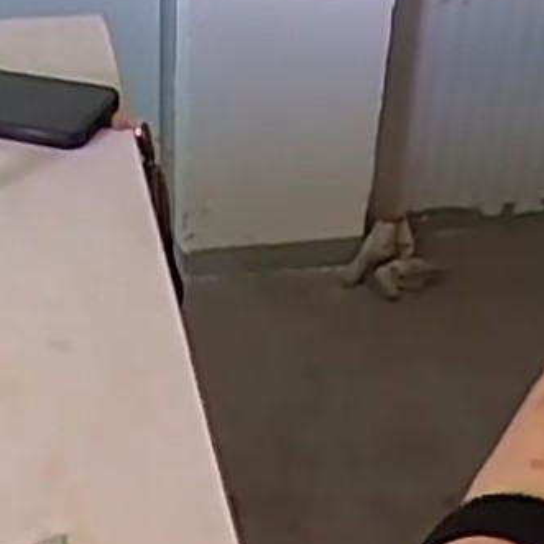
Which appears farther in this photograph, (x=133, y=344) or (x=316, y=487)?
(x=316, y=487)

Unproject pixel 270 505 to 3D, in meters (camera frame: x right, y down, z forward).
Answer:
(-0.002, 0.294, 1.412)

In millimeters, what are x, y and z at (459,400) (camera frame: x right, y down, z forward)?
(259, 179, 1583)

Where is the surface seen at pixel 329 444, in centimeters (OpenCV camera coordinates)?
(7.6, 23.1, 150.5)

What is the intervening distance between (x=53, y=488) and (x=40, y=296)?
0.431ft

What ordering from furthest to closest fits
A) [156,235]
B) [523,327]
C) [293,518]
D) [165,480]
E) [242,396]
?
[523,327], [242,396], [293,518], [156,235], [165,480]

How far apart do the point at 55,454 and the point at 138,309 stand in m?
0.11

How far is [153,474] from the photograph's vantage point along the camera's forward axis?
44.0 cm

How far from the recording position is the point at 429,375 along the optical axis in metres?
1.63

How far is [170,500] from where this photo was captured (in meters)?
0.43

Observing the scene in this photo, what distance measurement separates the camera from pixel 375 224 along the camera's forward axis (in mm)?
1809

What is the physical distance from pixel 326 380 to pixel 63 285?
1077mm

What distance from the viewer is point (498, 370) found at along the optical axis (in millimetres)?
1640

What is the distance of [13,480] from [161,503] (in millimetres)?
62

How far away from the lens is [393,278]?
69.64 inches

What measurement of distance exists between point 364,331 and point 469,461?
0.28 m

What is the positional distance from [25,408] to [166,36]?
145.0 cm

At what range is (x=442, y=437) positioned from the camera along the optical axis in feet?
5.03

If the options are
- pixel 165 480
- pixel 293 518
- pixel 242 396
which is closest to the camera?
pixel 165 480

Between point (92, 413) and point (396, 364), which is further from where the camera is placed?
point (396, 364)

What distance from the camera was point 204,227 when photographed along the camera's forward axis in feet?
5.68

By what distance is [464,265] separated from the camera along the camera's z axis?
1.81m
